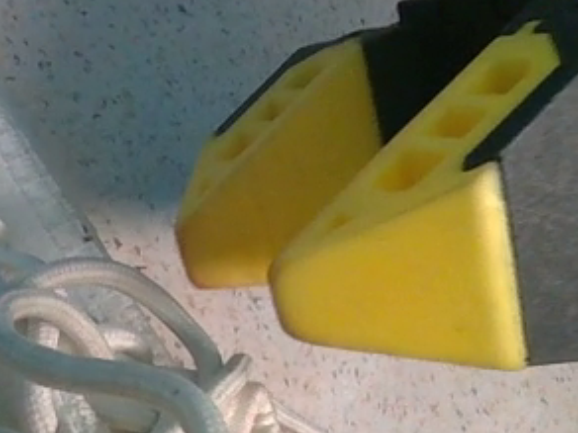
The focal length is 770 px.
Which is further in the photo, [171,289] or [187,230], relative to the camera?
[171,289]

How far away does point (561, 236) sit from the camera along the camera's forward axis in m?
0.12

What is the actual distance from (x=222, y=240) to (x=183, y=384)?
0.236 feet

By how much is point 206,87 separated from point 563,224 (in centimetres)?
17.2

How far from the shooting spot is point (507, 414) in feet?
1.14

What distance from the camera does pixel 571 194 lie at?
12.4 centimetres

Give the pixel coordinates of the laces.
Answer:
(66,374)

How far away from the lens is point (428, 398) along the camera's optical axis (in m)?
0.31

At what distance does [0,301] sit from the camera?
0.12m

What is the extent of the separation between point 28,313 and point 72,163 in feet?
0.34

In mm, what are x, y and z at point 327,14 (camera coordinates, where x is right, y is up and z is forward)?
(16, 88, 352)

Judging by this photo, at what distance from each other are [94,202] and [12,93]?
38 millimetres

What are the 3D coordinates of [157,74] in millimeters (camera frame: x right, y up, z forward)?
(-44, 47, 257)

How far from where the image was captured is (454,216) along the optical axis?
11.6cm

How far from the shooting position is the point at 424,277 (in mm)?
120

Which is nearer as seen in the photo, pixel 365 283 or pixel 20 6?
pixel 365 283

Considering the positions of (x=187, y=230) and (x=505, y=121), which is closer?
(x=505, y=121)

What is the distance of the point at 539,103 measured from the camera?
120 millimetres
